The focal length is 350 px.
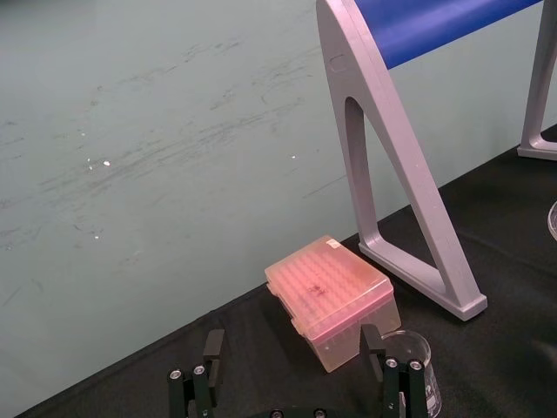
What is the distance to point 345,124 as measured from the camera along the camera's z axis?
0.315 m

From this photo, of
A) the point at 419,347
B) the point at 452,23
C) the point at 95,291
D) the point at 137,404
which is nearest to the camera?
the point at 419,347

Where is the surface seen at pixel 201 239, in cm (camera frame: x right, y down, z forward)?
(-16.2, 6.0, 69.8)

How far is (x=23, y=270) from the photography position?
622 mm

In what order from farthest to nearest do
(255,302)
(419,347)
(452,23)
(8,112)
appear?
(8,112)
(255,302)
(452,23)
(419,347)

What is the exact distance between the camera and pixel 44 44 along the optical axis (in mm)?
535

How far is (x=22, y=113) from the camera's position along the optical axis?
0.551 metres

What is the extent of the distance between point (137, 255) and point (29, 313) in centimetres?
22.7

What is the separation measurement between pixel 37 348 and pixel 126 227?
307 mm

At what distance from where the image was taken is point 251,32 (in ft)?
2.018

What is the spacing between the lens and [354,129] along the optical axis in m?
0.315

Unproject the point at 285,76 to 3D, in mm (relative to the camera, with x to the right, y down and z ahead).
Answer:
(7, -252, 654)

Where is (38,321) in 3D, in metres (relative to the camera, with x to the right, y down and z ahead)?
(-0.468, 0.217, 0.658)

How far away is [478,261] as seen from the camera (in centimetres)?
31.2

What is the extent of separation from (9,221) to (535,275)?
2.447 feet

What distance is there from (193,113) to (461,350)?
55.0 centimetres

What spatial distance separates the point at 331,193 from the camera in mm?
750

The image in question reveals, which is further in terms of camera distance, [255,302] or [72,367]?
[72,367]

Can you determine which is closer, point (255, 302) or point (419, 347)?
point (419, 347)

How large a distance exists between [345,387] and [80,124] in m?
0.573

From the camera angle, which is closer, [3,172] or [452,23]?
[452,23]

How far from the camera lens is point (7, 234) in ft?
1.959

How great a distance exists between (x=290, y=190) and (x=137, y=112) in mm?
323
